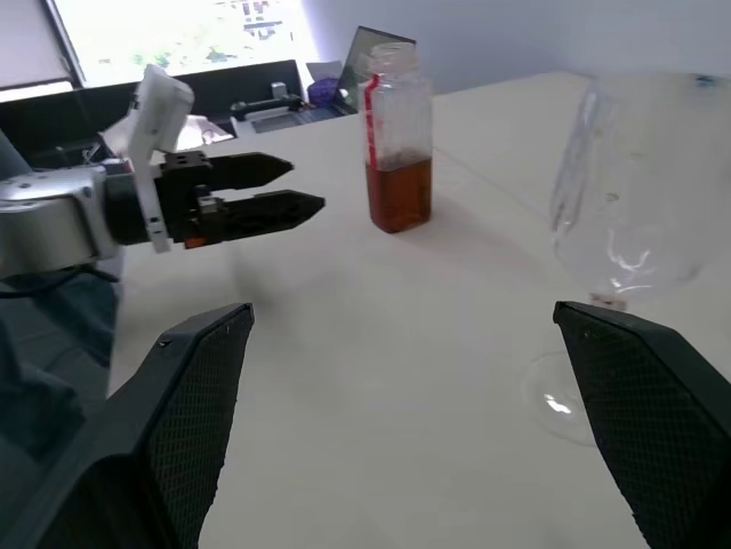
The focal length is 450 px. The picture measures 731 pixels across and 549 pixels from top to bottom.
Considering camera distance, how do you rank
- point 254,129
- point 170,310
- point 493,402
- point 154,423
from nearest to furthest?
point 154,423 < point 493,402 < point 170,310 < point 254,129

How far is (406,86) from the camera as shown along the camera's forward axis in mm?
355

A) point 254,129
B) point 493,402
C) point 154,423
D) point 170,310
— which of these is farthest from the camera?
point 254,129

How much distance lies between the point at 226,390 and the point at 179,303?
0.302 m

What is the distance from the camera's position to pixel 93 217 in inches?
10.83

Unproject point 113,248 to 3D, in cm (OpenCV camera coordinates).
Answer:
(-16.1, -1.7, 28.9)

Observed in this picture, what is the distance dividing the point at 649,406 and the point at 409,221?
358mm

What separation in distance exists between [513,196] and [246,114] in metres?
0.733

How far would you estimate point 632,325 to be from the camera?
78 millimetres

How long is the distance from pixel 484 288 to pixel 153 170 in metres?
0.245

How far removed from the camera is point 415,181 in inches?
15.87

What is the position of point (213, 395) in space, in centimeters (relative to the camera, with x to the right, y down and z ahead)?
(-2.5, 2.1, 7.7)

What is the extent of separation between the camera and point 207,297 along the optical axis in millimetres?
361

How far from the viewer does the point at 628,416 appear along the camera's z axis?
2.97 inches

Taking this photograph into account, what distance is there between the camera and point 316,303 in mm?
348

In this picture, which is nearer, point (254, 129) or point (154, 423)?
point (154, 423)

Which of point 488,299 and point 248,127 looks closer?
point 488,299

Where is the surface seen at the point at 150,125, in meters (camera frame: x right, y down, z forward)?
(-0.124, -0.088, 0.262)

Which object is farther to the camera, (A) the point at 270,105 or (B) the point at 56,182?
(A) the point at 270,105

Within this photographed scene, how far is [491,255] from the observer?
376 mm

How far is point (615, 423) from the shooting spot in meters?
0.079

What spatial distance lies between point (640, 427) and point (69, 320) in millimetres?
1007

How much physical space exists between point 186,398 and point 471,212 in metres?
0.403
